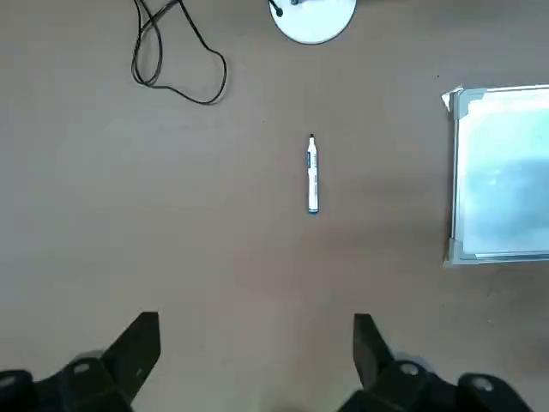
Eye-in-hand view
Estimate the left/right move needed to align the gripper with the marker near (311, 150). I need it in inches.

2.4 inches to the right

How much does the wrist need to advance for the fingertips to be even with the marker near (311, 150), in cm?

42.8 centimeters

